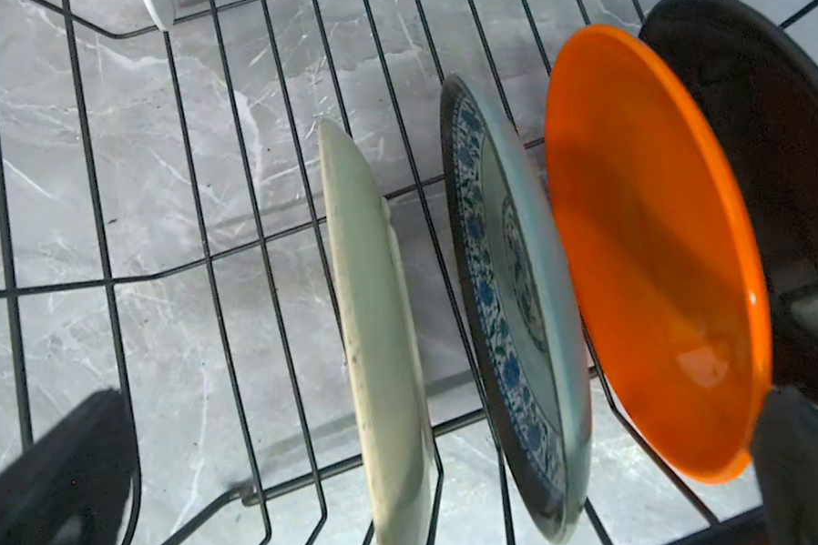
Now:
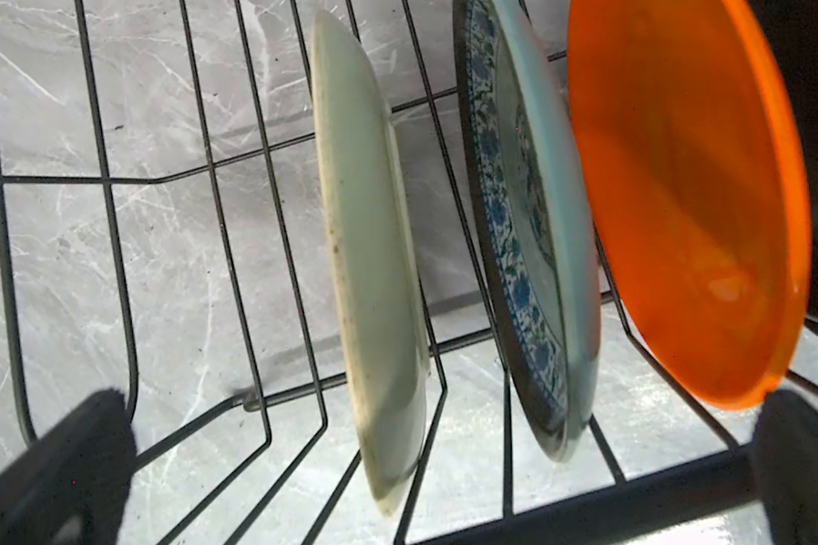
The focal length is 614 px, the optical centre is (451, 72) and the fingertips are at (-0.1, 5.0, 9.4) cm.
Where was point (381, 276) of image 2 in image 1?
[390, 373]
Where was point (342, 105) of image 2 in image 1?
[351, 218]
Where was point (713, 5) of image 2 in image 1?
[671, 109]
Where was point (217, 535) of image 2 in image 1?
out of view
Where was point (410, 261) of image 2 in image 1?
[414, 355]
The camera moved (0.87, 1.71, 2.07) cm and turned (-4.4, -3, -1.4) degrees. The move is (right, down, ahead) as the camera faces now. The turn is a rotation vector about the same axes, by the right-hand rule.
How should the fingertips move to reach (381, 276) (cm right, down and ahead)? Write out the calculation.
In image 1: (390, 373)
Lens distortion: small, but non-square pixels can throw off triangulation
Depth by eye ≈ 15.3 cm
Right of the camera ≈ -1.8 cm
Down from the camera ≈ 4.8 cm
Offset = (right, down, depth) - fingertips = (-1.8, 4.8, 15.3) - (-0.1, 5.0, 9.4) = (-1.7, -0.2, 5.9) cm
Would closing now pinch that exact spot? no
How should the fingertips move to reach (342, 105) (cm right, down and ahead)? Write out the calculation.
In image 1: (351, 218)
Lens distortion: small, but non-square pixels can throw off triangulation
Depth by eye ≈ 16.4 cm
Right of the camera = (x - centre x) * depth / focal length = (342 - 451) * 16.4 / 614 = -2.9 cm
Down from the camera = (y - centre y) * depth / focal length = (105 - 72) * 16.4 / 614 = 0.9 cm
Offset = (right, down, depth) - fingertips = (-2.9, 0.9, 16.4) - (-0.1, 5.0, 9.4) = (-2.8, -4.1, 7.0) cm
Would closing now pinch that exact spot? no
